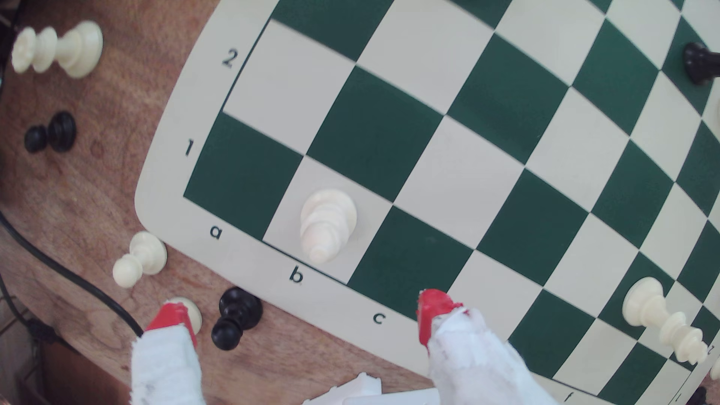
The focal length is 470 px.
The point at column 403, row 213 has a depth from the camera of 17.1 cm.
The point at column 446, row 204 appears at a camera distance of 17.1 cm.
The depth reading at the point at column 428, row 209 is 17.1 cm.
